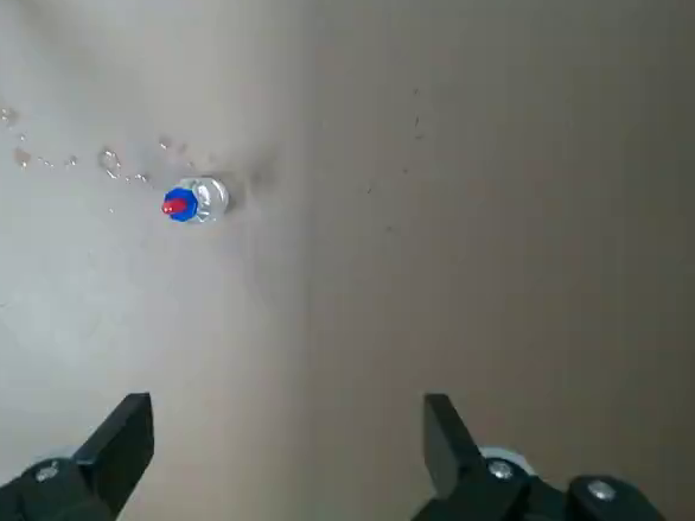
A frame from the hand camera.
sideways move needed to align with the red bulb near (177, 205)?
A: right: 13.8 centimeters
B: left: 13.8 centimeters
B: left: 13.8 centimeters
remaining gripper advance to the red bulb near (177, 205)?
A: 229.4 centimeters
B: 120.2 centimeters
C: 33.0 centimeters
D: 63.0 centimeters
C: 33.0 centimeters
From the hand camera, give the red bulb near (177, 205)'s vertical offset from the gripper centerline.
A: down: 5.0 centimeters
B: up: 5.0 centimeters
B: up: 5.0 centimeters
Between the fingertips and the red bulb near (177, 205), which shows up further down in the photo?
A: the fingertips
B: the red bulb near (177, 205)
A: the fingertips
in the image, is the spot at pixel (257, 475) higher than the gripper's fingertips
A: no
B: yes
A: no
